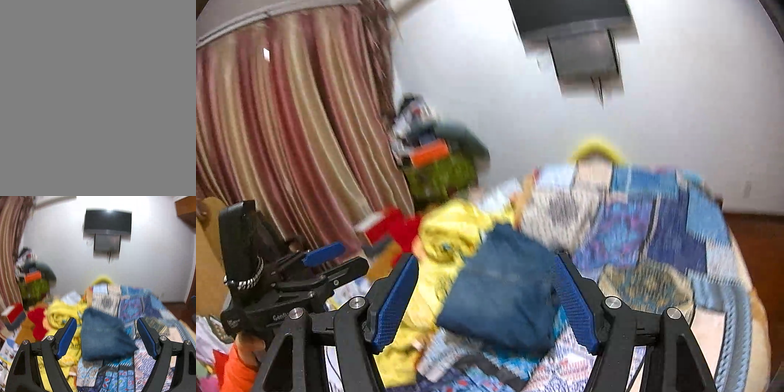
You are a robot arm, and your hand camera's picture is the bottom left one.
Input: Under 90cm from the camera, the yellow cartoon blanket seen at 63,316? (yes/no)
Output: yes
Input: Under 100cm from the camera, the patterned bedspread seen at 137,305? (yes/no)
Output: yes
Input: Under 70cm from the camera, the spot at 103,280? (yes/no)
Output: no
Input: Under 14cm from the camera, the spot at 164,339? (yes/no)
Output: yes
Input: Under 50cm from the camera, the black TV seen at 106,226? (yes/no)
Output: no
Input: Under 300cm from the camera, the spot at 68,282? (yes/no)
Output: yes
